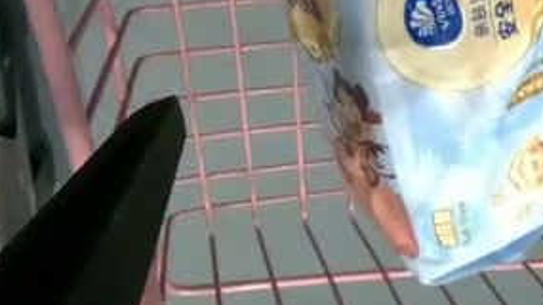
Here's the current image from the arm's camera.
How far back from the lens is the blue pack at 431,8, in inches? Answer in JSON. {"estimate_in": 7.0}
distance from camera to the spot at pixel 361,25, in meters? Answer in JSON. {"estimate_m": 0.177}
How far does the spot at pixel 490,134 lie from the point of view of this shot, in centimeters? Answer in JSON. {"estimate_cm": 20.2}
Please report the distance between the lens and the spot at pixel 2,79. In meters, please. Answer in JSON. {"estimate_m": 0.732}
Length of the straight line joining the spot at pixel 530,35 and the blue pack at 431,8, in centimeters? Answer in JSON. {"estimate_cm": 3.8}
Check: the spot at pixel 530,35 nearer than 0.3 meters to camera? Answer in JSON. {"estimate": true}
